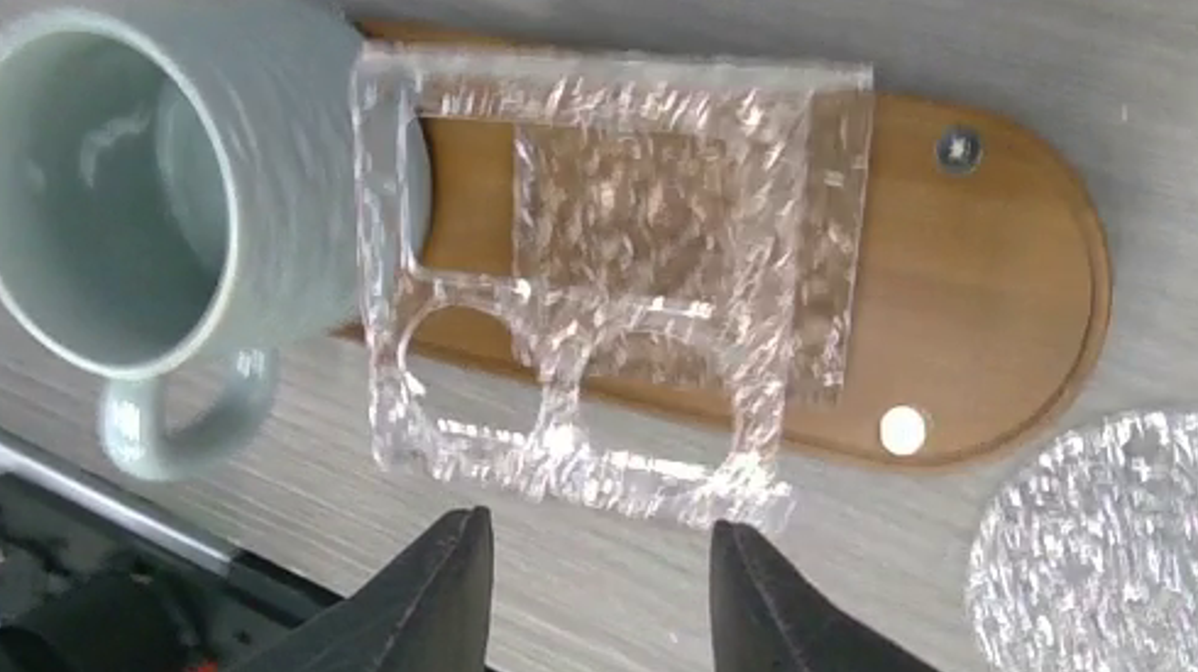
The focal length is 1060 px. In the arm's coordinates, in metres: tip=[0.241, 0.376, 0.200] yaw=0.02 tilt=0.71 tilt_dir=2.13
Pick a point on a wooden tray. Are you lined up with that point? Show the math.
Wooden tray: pixel (986, 267)
Going straight down, the gripper lands at: (753, 401)
Gap right in the picture ≈ 0.036 m
Gap up in the picture ≈ 0.019 m
Picture right, in the arm's axes = (cos(yaw), sin(yaw)) = (cos(0.02), sin(0.02)) = (1.000, 0.020)
Picture up, in the arm's axes = (-sin(yaw), cos(yaw)) = (-0.020, 1.000)
Move = gap right × picture right + gap up × picture up = 0.036 × (1.000, 0.020) + 0.019 × (-0.020, 1.000) = (0.036, 0.020) m
Goal = tip + move = (0.241, 0.376) + (0.036, 0.020) = (0.277, 0.396) m
Distance to move = √(0.036² + 0.020²) = 0.041 m
Lined up (within 0.02 m)? 0.041 ≥ 0.02, so no
